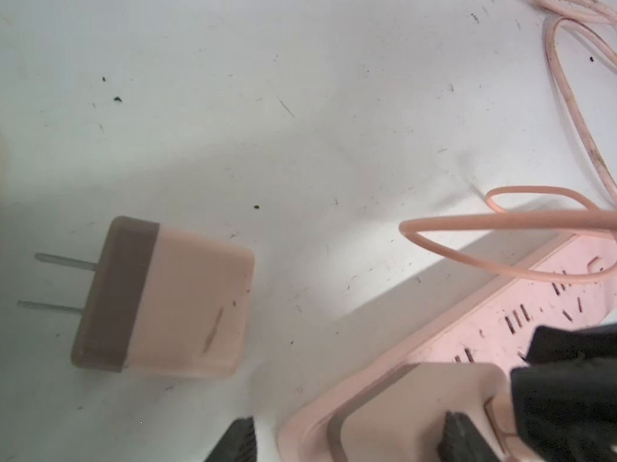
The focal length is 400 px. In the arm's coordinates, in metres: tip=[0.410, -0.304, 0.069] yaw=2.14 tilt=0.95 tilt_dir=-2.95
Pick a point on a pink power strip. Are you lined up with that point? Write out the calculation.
Pink power strip: pixel (485, 328)
Going straight down, the gripper lands at: (285, 422)
Gap right in the image ≈ 0.084 m
Gap up in the image ≈ 0.032 m
Image right, in the arm's axes = (cos(yaw), sin(yaw)) = (cos(2.14), sin(2.14)) = (-0.539, 0.842)
Image up, in the arm's axes = (-sin(yaw), cos(yaw)) = (-0.842, -0.539)
Move = gap right × image right + gap up × image up = 0.084 × (-0.539, 0.842) + 0.032 × (-0.842, -0.539) = (-0.072, 0.053) m
Target = tip + move = (0.410, -0.304) + (-0.072, 0.053) = (0.338, -0.251) m
Distance to move = √((-0.072)² + 0.053²) = 0.089 m
Lined up (within 0.02 m)? 0.089 ≥ 0.02, so no
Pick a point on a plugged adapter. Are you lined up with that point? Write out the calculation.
Plugged adapter: pixel (170, 291)
Going straight down, the gripper lands at: (285, 422)
Gap right in the image ≈ -0.043 m
Gap up in the image ≈ 0.035 m
Image right, in the arm's axes = (cos(yaw), sin(yaw)) = (cos(2.14), sin(2.14)) = (-0.539, 0.842)
Image up, in the arm's axes = (-sin(yaw), cos(yaw)) = (-0.842, -0.539)
Move = gap right × image right + gap up × image up = -0.043 × (-0.539, 0.842) + 0.035 × (-0.842, -0.539) = (-0.006, -0.055) m
Target = tip + move = (0.410, -0.304) + (-0.006, -0.055) = (0.404, -0.359) m
Distance to move = √((-0.006)² + (-0.055)²) = 0.055 m
Lined up (within 0.02 m)? 0.055 ≥ 0.02, so no
